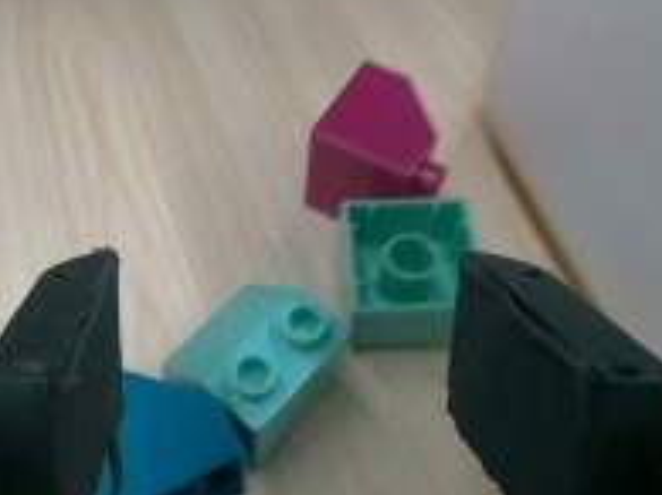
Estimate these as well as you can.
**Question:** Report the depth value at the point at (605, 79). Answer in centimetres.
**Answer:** 16.8

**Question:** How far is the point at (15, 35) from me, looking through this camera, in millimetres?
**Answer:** 248

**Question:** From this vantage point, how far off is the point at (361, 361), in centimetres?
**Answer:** 19.1

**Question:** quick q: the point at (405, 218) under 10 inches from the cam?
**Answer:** yes

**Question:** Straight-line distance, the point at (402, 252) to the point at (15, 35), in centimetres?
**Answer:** 16.1

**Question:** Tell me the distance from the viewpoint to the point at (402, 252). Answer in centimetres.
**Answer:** 18.9

